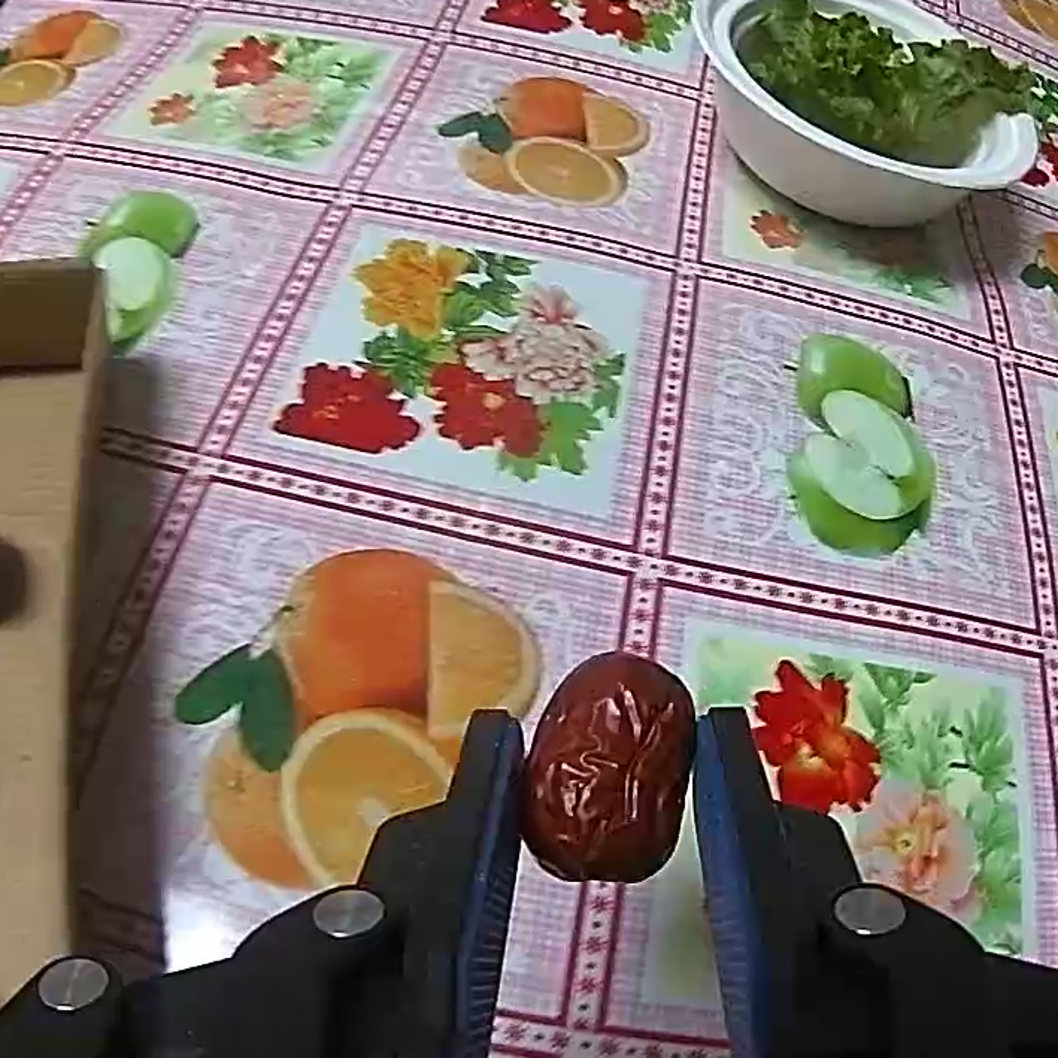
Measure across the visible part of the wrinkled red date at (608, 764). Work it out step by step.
True size ≈ 3.0 cm
Edges: (589, 878), (627, 654)
Size in pixels = √((627 - 589)² + (878 - 654)²) = 227 px
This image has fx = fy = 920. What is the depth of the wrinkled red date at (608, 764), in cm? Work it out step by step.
Depth = focal length · true size / size in pixels = 920 · 3.0 / 227 = 12.2 cm
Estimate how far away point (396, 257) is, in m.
0.29
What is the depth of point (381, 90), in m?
0.34
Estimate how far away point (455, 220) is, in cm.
30.4
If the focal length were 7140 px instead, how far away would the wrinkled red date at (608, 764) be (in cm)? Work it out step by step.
Depth = focal length · true size / size in pixels = 7140 · 3.0 / 227 = 94.4 cm
